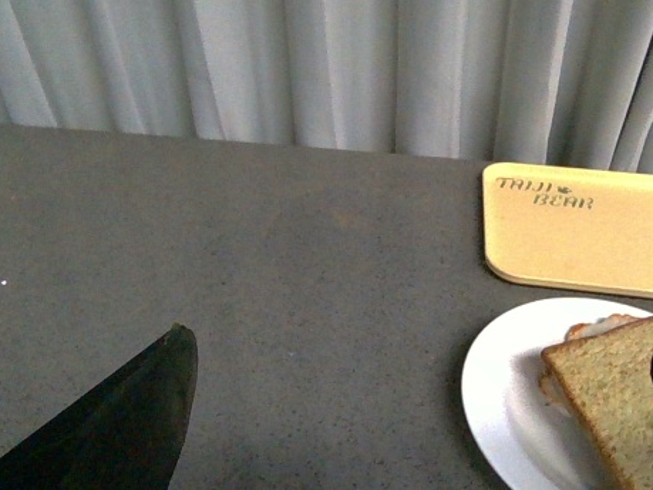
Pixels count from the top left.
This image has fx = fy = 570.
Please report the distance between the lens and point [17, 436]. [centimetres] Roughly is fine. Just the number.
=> 38
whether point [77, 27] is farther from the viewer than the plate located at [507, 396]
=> yes
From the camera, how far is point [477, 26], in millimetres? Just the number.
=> 627
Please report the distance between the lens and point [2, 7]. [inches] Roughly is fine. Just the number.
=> 28
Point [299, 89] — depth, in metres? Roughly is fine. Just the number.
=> 0.69
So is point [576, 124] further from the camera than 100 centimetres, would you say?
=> no
